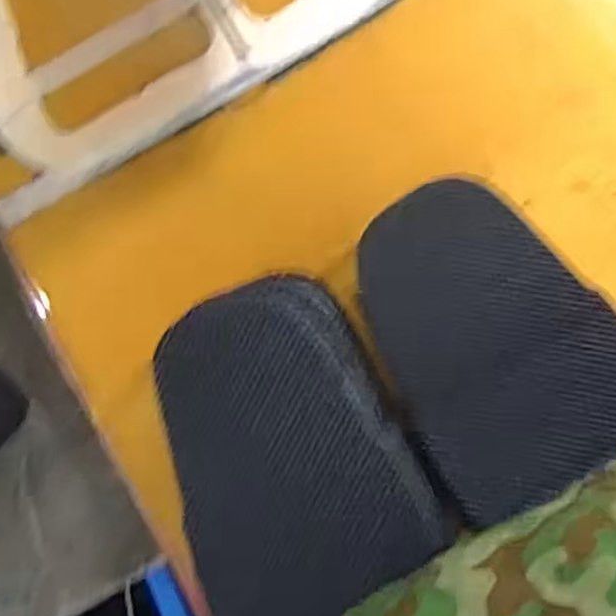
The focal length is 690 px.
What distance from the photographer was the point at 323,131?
35.9 cm

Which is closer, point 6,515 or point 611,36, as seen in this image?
point 611,36

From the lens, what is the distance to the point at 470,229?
317mm

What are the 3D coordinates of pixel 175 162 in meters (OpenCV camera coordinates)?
(-0.071, -0.082, 0.369)

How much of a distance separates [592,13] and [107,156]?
270mm

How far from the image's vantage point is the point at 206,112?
1.189ft

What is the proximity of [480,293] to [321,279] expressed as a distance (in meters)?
0.087

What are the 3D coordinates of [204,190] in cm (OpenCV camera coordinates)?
(-5.5, -6.7, 36.7)

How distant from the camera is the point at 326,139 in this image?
14.16 inches

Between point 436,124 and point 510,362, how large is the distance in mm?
125

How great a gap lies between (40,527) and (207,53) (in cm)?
30.2

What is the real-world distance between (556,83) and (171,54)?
20.9cm

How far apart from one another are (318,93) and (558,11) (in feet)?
0.435

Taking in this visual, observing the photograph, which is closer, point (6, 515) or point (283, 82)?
point (283, 82)

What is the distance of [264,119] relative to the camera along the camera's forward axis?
1.179 ft

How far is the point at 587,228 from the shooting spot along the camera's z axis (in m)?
0.342

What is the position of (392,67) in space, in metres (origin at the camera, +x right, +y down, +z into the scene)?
(0.045, -0.130, 0.346)

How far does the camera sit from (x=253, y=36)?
353mm

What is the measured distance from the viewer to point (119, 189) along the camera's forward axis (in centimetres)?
37.7

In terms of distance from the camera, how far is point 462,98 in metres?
0.343
